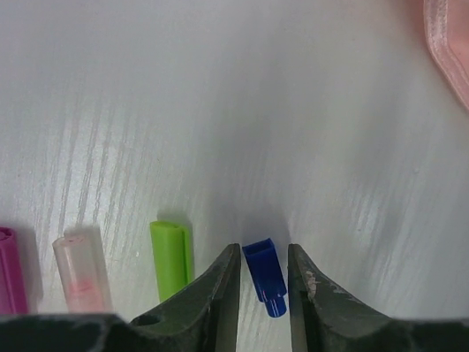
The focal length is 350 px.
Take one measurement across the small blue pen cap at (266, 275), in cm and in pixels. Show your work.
Physical size ≈ 3.6 cm
Edge pixels: (256, 242), (280, 316)
Size in the image = √((280 − 256)² + (316 − 242)²) = 78 px
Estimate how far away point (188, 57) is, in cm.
12.6
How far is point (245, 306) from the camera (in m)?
0.157
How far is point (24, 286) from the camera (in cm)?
13.2
